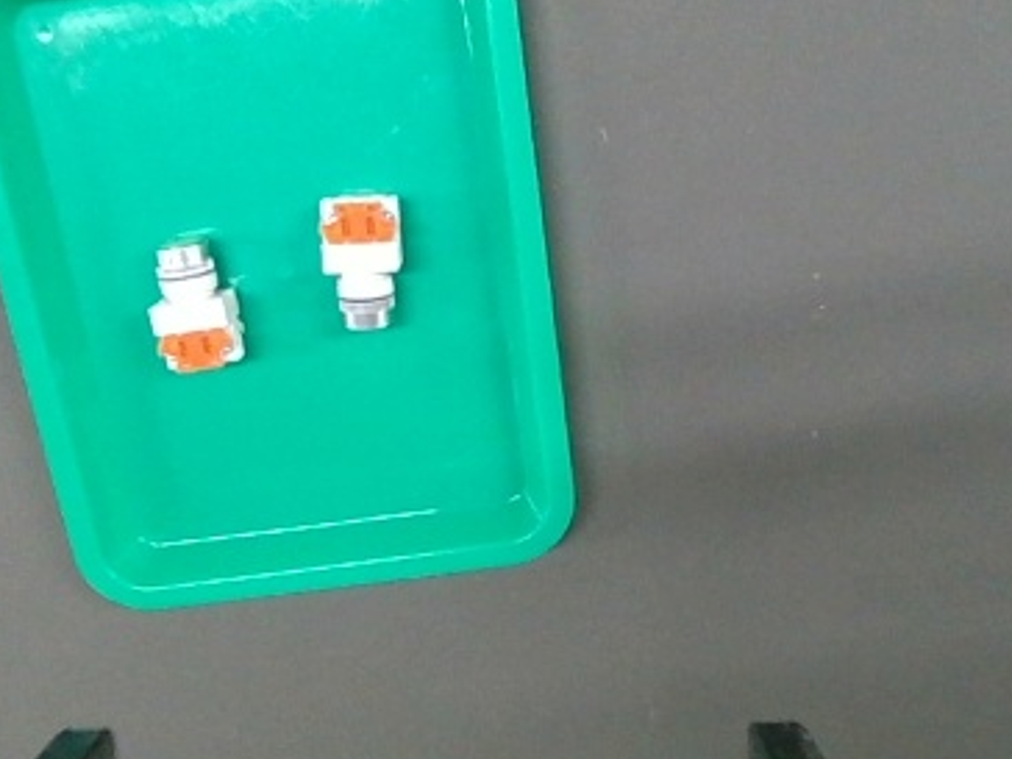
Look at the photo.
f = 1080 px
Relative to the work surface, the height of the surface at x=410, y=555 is 0.027 meters.
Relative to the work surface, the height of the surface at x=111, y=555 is 0.023 meters.
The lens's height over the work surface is 0.546 meters.
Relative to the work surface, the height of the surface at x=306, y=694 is 0.000 meters.
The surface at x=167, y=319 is 0.029 meters above the work surface.
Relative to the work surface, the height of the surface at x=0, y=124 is 0.021 meters.
